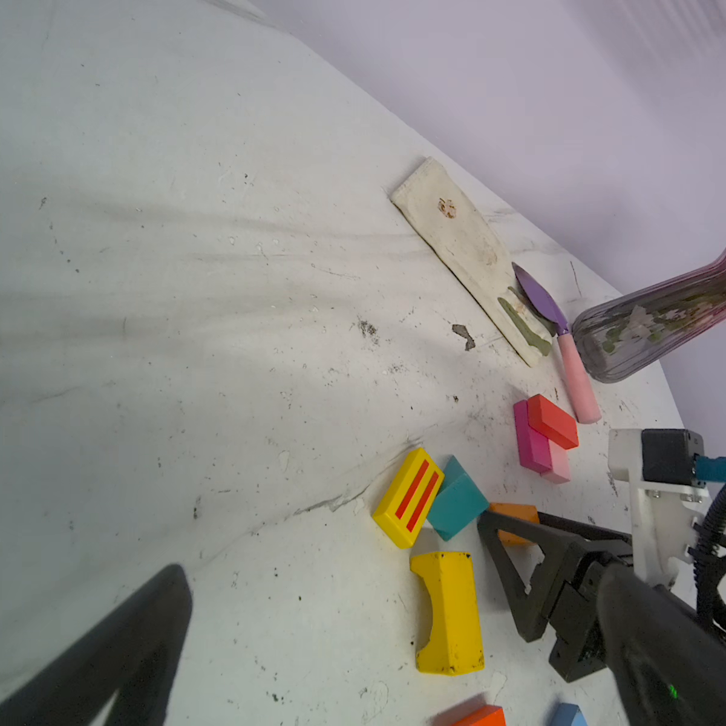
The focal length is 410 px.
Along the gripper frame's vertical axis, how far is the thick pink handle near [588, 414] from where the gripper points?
Down 18.1 cm.
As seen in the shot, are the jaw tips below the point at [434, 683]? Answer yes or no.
No.
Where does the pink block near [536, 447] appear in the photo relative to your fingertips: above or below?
Above.
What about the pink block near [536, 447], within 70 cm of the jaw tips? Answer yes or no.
Yes.
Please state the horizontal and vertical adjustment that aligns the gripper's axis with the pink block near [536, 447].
Right 13.3 cm, down 15.6 cm.
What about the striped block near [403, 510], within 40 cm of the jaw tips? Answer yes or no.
Yes.
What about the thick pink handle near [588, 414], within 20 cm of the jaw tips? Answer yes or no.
No.
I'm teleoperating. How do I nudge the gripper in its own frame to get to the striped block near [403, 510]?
Right 0.5 cm, down 11.1 cm, forward 13.1 cm.
